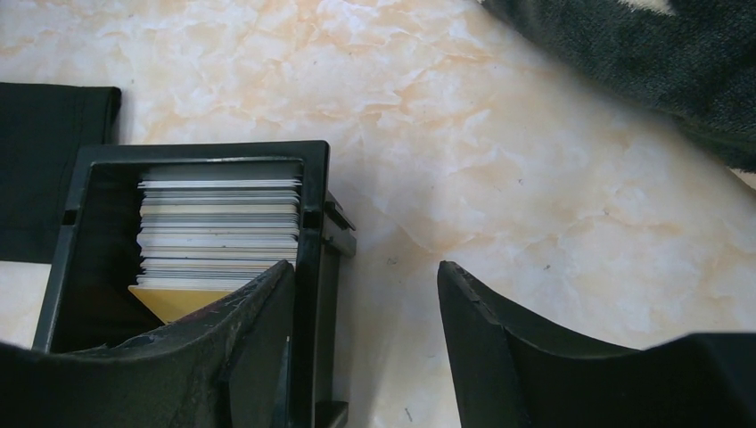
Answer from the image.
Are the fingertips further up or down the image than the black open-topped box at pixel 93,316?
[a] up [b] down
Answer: [a]
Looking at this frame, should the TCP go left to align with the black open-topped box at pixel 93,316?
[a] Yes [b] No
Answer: [a]
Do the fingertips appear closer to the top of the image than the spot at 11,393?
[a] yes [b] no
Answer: [a]
